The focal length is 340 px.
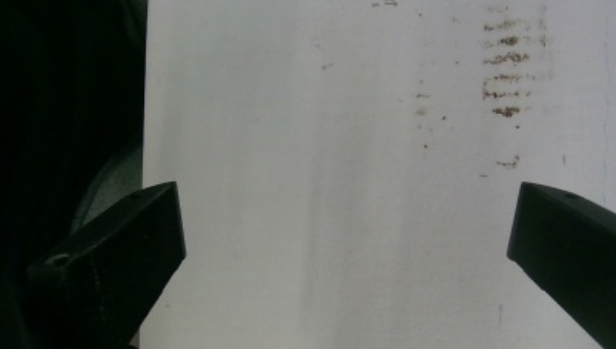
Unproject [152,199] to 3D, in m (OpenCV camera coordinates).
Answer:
(-0.038, 0.006, 0.082)

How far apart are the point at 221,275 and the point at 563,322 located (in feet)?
0.73

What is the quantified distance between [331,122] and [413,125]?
0.05m

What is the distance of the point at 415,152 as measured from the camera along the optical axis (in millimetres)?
215

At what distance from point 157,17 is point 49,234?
0.21 m

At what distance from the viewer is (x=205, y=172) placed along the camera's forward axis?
0.734 ft

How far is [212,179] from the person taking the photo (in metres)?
0.22

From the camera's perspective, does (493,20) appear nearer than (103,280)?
No

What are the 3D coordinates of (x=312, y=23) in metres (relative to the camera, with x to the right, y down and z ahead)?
(0.003, -0.099, 0.218)

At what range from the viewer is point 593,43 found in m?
0.21

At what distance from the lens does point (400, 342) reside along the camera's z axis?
215 mm

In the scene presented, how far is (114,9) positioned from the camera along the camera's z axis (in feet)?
1.00

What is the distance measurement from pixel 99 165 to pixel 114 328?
0.28 m

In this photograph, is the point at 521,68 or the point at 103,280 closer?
the point at 103,280

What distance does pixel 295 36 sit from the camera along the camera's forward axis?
8.63 inches

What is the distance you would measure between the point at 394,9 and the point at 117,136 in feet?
0.83

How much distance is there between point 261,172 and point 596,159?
8.43 inches

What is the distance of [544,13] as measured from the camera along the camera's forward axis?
0.684 feet

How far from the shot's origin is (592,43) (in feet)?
0.68

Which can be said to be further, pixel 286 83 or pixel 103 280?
pixel 286 83

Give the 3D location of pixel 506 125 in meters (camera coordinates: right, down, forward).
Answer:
(0.127, -0.032, 0.211)
